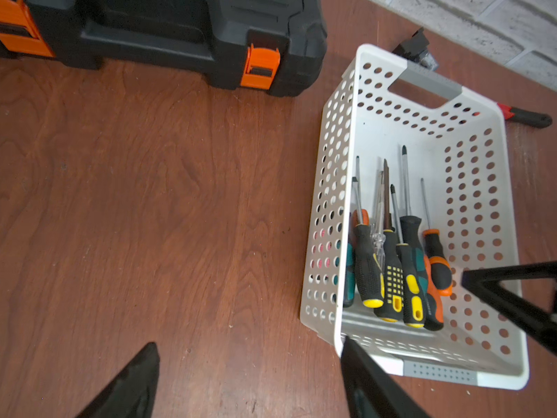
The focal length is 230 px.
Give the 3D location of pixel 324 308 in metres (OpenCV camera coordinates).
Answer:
(0.040, 0.084, 0.214)

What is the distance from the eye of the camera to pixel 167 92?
26.7cm

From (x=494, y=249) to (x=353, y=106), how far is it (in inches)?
8.75

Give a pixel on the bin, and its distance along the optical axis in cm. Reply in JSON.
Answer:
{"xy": [327, 181], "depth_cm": 26.8}

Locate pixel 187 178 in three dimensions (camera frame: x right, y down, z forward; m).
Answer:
(-0.103, -0.032, 0.253)

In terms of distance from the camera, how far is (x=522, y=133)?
49.2cm

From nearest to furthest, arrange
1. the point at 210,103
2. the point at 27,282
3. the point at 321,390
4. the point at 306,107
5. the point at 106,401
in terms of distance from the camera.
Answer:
the point at 106,401
the point at 27,282
the point at 321,390
the point at 210,103
the point at 306,107

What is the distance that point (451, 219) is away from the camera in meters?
0.343

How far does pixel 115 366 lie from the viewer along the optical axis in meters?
0.194

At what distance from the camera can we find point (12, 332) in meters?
0.173

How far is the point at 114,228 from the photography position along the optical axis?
0.713ft

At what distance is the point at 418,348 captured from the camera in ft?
0.902

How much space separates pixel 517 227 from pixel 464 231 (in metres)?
0.169

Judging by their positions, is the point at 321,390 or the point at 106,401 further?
the point at 321,390

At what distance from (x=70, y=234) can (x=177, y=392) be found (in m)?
0.174

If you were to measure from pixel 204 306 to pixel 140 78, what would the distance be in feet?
0.824

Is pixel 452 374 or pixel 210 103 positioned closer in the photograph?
pixel 452 374

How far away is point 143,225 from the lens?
0.745ft
